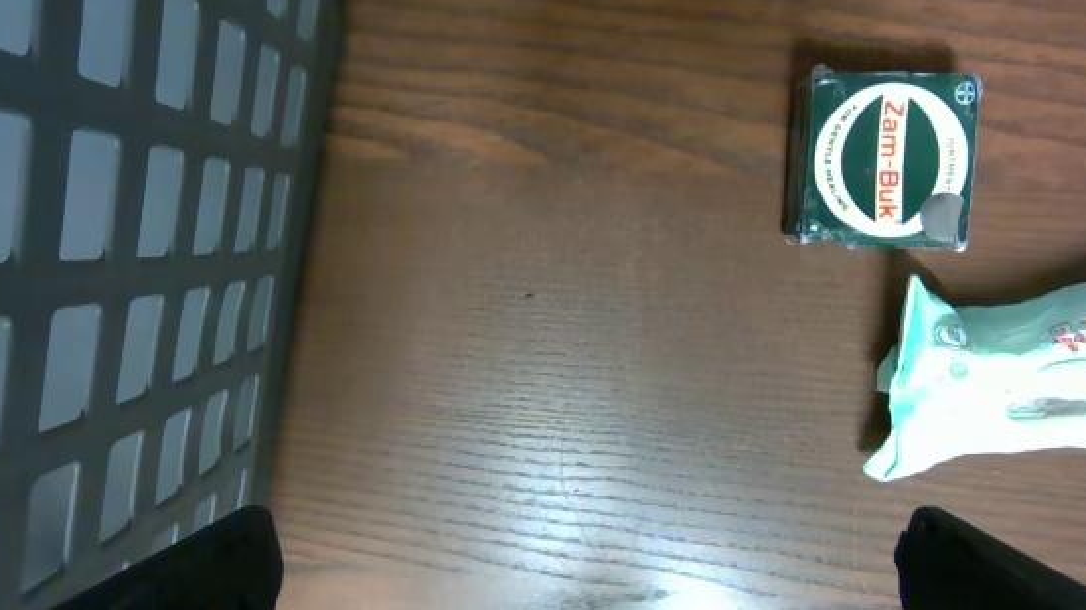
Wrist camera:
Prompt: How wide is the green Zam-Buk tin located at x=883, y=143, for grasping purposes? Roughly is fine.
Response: I'd say 6 cm.

